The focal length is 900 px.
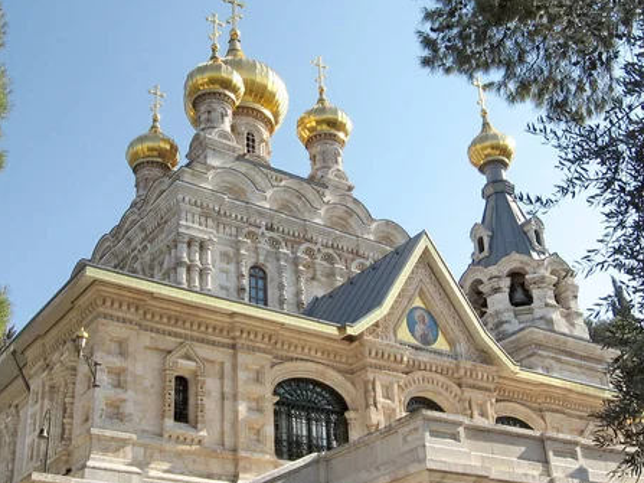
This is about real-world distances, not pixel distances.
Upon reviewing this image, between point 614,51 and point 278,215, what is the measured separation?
17935 millimetres

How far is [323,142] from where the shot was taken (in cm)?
3194

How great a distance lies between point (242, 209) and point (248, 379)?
10784mm

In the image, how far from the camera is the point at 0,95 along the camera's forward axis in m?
10.7

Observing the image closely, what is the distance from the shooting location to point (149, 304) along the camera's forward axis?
15.4 m

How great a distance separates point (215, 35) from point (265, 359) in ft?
58.0

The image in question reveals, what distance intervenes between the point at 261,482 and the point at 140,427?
311 centimetres

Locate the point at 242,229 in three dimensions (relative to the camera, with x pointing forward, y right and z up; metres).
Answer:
(25.83, -2.29, 0.33)

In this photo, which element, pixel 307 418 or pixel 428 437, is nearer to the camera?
pixel 428 437

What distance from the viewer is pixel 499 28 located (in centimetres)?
1095

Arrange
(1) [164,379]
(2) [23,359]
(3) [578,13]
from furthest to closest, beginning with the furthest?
(2) [23,359], (1) [164,379], (3) [578,13]

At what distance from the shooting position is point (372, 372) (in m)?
17.3

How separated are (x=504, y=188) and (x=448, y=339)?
15558 millimetres

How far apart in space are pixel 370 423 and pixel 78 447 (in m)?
5.33

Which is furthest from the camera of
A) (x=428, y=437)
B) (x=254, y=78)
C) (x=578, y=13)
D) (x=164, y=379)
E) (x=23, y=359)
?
(x=254, y=78)

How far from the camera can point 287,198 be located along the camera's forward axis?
92.2 ft

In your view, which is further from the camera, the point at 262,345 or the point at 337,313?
the point at 337,313

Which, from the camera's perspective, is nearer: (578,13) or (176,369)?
(578,13)

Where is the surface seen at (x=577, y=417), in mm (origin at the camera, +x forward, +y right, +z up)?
(20421, 5771, -3979)

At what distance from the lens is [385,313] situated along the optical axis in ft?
58.6

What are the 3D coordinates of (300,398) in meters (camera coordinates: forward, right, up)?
(16.70, -0.40, -2.93)

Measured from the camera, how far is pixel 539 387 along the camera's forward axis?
19853mm

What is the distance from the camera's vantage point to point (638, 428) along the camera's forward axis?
10059 mm
